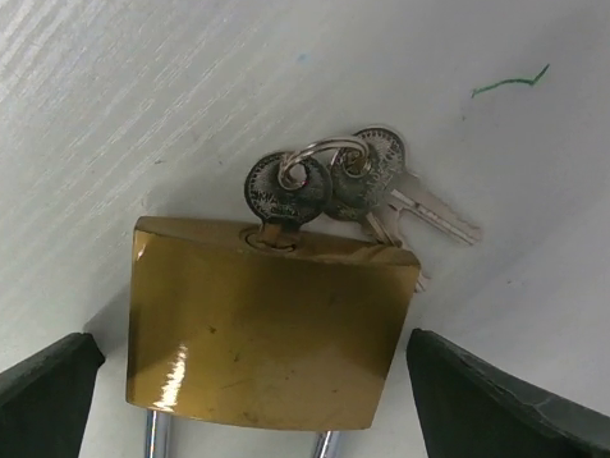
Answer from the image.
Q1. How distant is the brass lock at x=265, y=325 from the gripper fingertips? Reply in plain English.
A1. That's about 1.7 cm.

